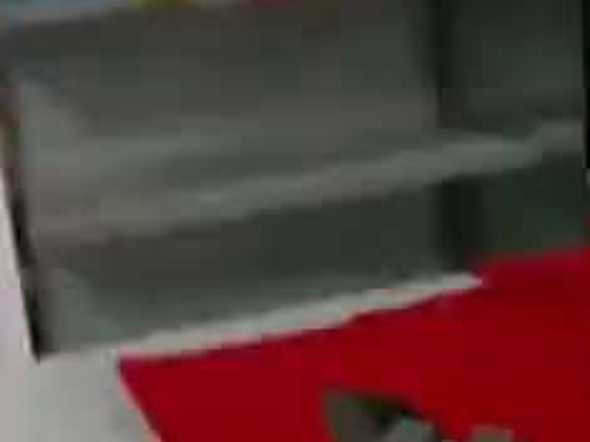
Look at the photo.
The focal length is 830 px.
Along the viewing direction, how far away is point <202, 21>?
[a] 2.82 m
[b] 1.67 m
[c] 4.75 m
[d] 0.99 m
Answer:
[b]
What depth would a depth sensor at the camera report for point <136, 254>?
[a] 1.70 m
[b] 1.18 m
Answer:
[a]
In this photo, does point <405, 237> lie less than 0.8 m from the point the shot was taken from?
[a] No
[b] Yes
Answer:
[a]
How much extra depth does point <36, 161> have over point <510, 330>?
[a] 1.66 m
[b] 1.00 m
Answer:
[b]
